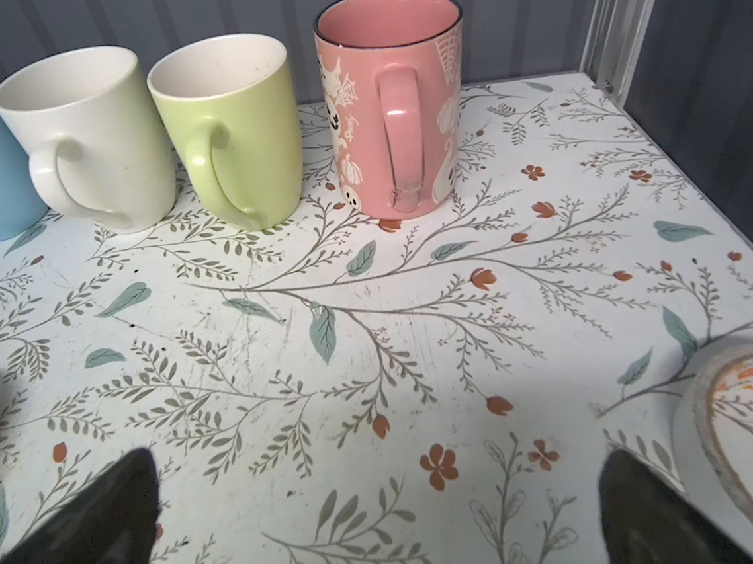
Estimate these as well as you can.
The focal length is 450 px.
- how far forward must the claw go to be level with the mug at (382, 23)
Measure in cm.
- Around 24.8 centimeters
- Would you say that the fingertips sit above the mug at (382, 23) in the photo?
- No
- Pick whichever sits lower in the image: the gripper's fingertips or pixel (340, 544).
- Pixel (340, 544)
